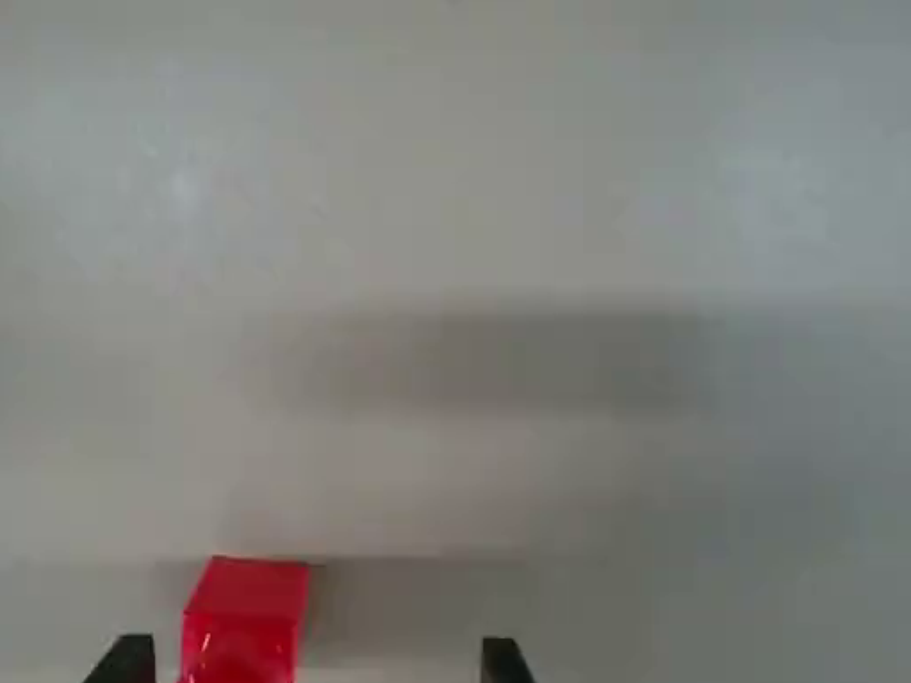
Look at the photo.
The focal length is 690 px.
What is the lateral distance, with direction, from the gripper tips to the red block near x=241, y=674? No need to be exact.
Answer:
Left: 2 cm
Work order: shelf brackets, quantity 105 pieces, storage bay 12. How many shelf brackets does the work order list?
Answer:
105 pieces
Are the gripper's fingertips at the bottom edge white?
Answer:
No, they are black.
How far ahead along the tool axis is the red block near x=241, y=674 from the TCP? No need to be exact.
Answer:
1 cm
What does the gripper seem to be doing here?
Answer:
It seems to be lining up to pick something up from the surface.
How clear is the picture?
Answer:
It is rather blurry and dim, with soft shadows and faint glare on the surface.
